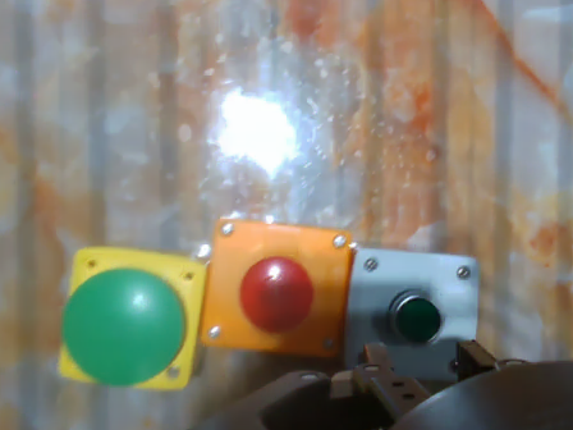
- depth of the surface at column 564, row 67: 394 mm
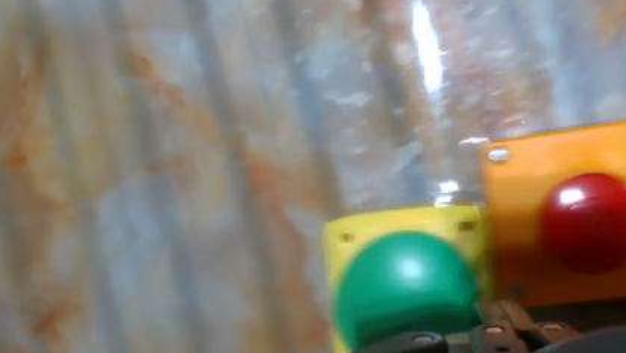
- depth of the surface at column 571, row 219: 254 mm
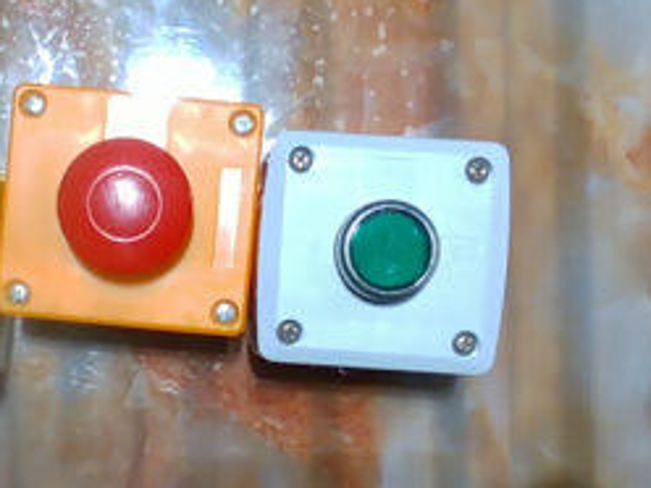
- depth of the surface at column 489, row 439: 437 mm
